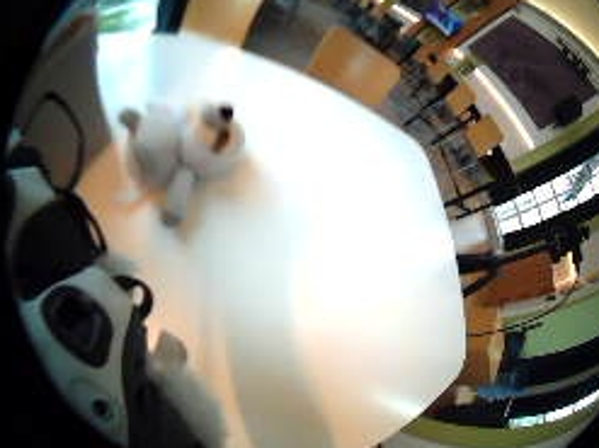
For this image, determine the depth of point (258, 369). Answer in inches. 6.5
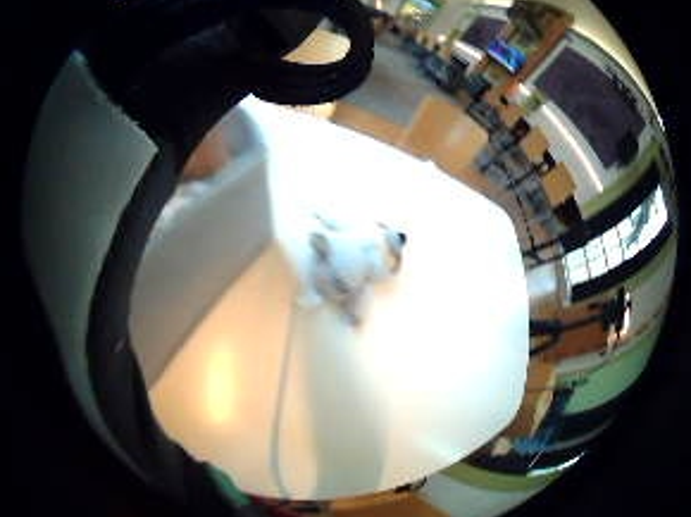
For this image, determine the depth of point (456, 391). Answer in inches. 9.9
